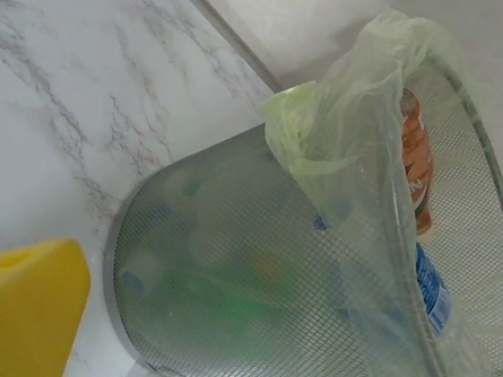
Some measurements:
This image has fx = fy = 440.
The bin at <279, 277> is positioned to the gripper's left.
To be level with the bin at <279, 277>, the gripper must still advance 108 mm.
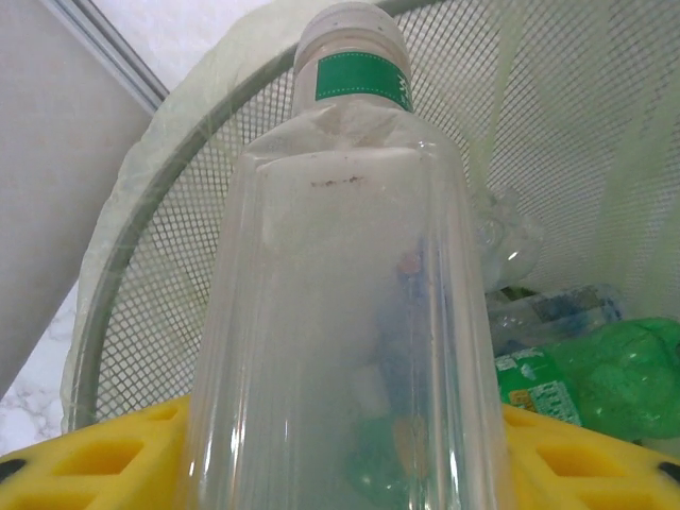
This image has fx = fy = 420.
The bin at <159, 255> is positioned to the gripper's left.
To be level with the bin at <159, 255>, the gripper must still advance 91 mm.
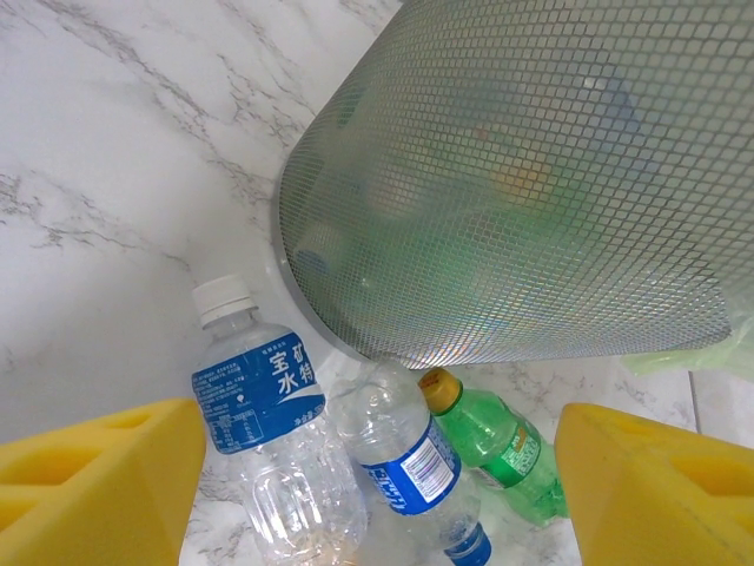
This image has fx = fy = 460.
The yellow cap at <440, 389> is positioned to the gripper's right.
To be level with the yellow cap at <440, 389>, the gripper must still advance 177 mm.
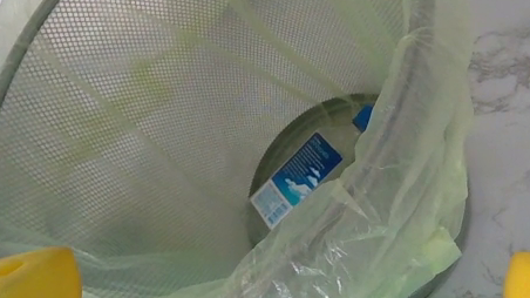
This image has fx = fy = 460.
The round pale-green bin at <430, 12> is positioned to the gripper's right.
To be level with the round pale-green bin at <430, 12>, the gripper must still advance 90 mm.
